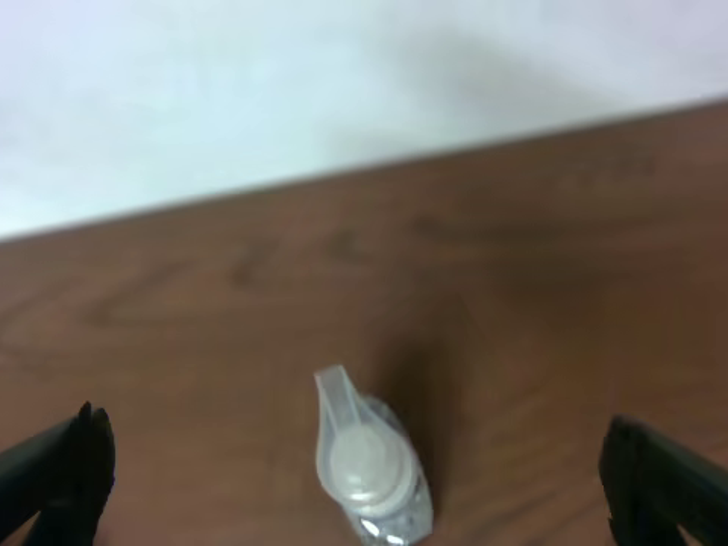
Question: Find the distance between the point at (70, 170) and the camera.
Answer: 416 millimeters

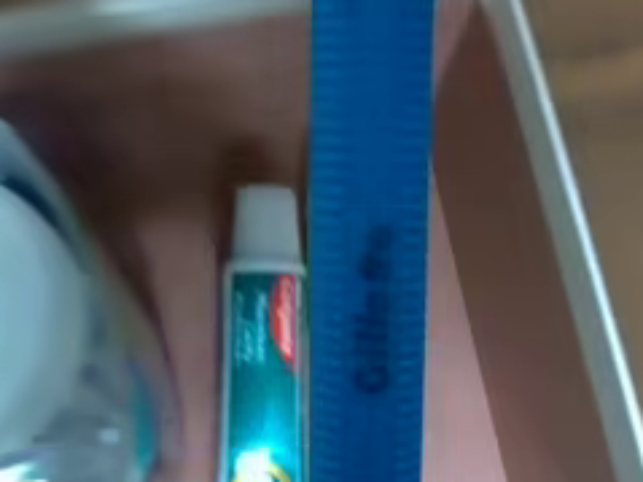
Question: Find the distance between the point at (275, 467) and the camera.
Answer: 212 millimeters

